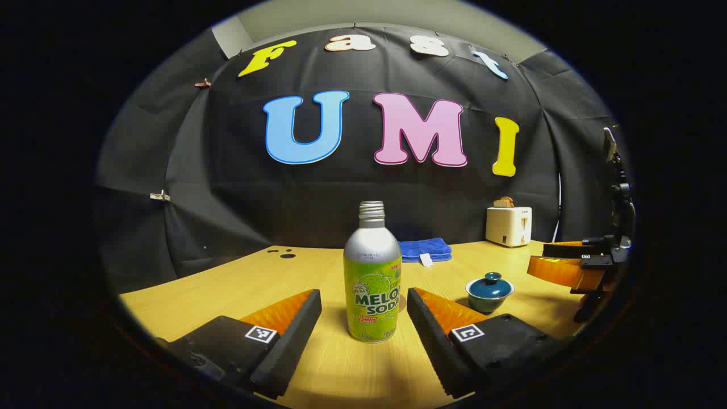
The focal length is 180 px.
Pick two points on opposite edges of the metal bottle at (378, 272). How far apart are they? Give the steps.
Actual span ≈ 6.0 cm
Opposite edges: (343, 272), (401, 272)
Apparent span = 401 − 343 = 58 px
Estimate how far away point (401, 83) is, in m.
0.54
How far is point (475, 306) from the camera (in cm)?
19.8
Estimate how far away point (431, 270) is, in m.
0.44
